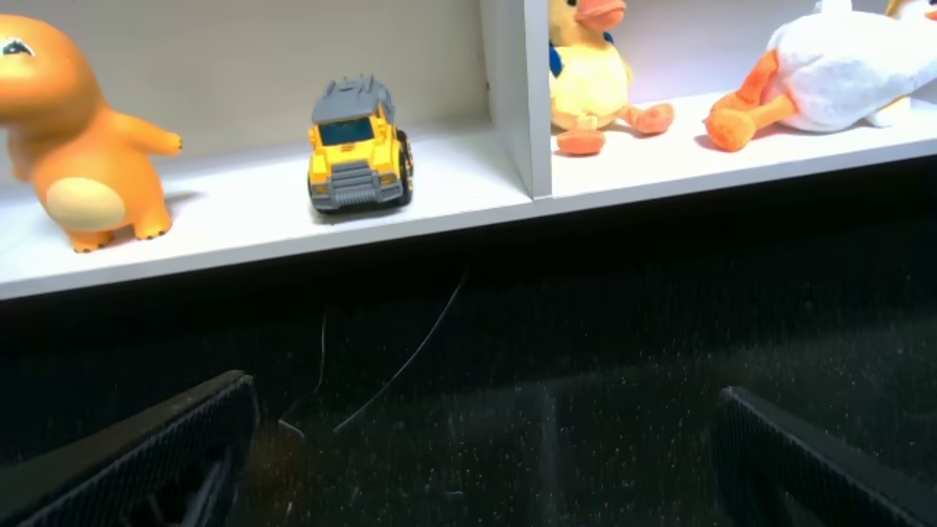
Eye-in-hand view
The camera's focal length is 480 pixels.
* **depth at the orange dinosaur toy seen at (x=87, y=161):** 28.7 cm
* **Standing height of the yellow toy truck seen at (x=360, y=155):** 6.8 cm
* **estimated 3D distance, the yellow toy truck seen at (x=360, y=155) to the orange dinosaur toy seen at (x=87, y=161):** 16.7 cm
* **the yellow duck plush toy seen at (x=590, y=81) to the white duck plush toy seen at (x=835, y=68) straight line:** 15.3 cm
